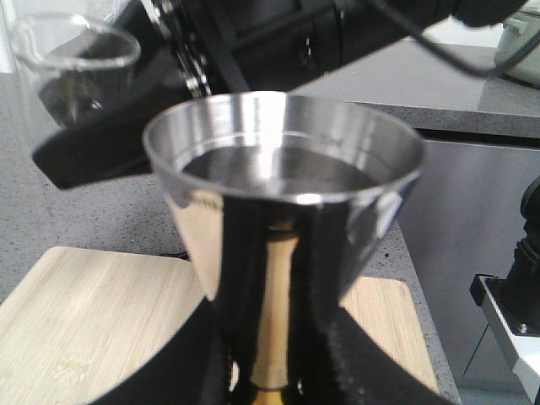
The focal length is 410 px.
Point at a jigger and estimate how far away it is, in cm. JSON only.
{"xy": [285, 186], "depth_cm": 10.2}
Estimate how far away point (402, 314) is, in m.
0.292
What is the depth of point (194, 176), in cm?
9.0
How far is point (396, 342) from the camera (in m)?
0.271
